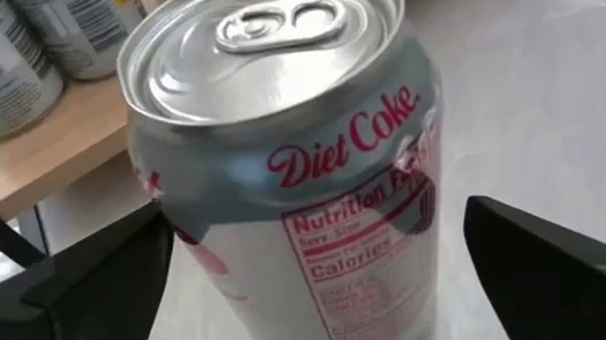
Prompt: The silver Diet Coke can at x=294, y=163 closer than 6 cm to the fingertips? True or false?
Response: True

